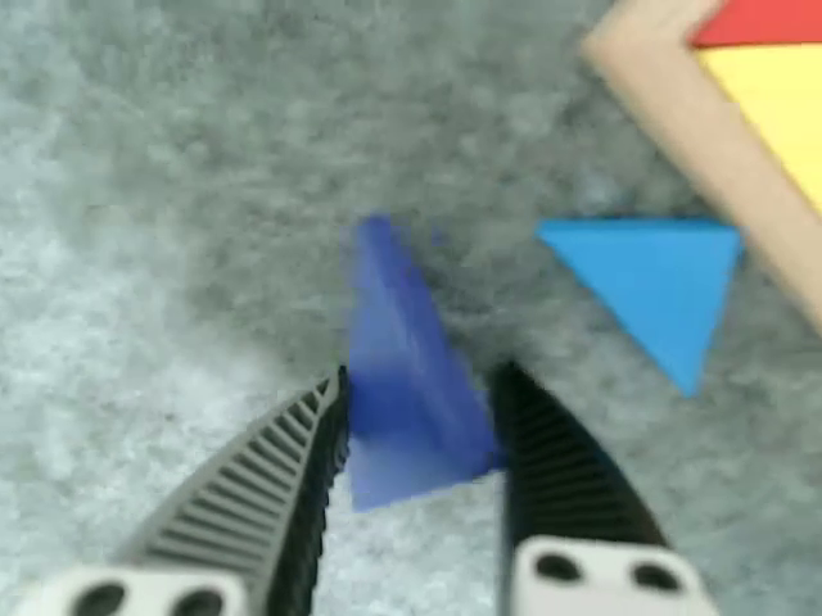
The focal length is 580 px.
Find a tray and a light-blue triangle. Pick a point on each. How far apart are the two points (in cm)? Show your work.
Tray: pixel (668, 116), depth ≈ 8.6 cm
Light-blue triangle: pixel (649, 289), depth ≈ 9.8 cm
Gap in the image plane ≈ 2.5 cm
Depth gap = 9.8 - 8.6 = 1.2 cm
Distance = √(gap in the image plane² + depth gap²) = √(2.5² + 1.2²) = 2.8 cm
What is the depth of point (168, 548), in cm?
7.7
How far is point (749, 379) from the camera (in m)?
0.114
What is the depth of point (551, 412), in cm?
10.4
